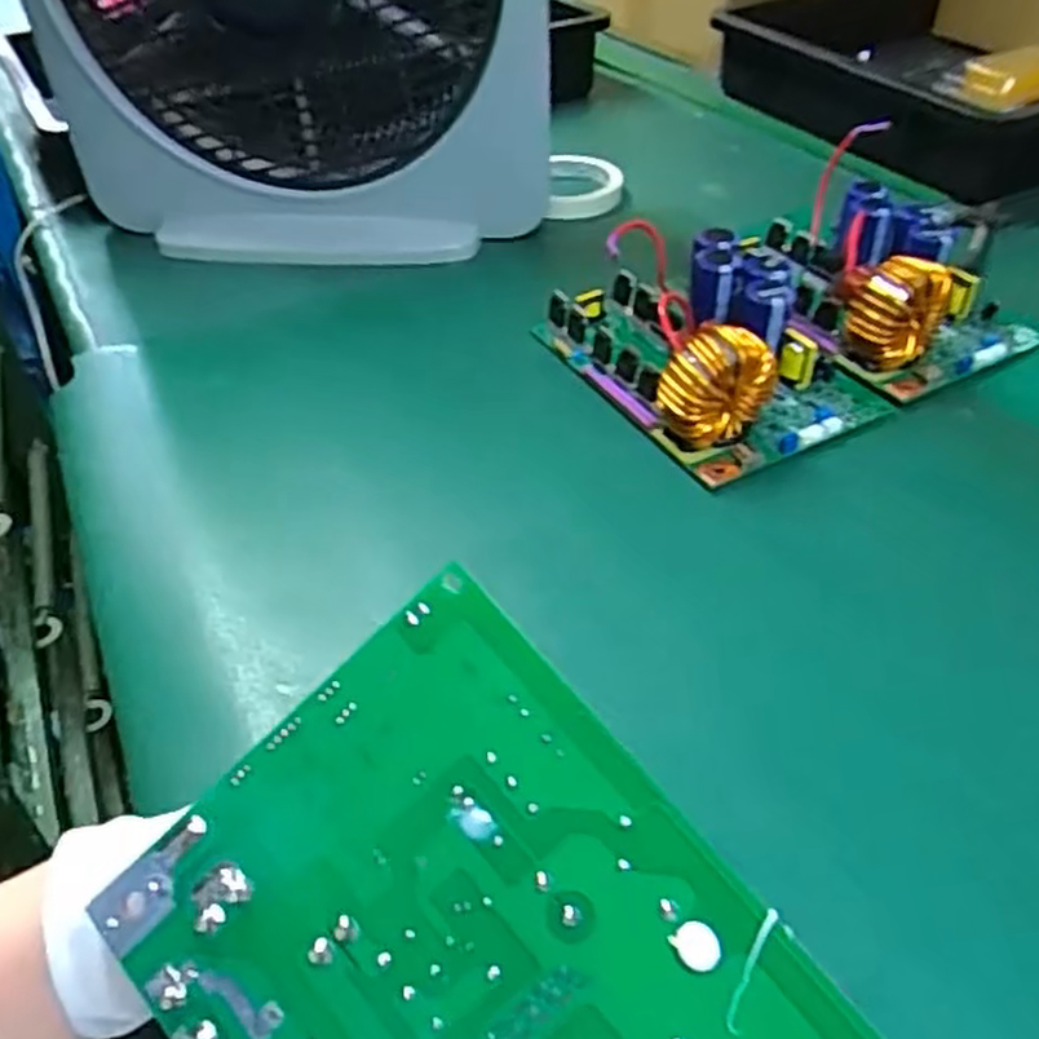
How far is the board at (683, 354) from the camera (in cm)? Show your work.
Edges: (609, 232), (847, 434)
True size: about 19.3 cm
Apparent size = sqrt((847 - 609)^2 + (434 - 232)^2) = 312 px
Focal length: about 920 px
Depth = focal length * true size / apparent size = 920 * 19.3 / 312 = 56.9 cm
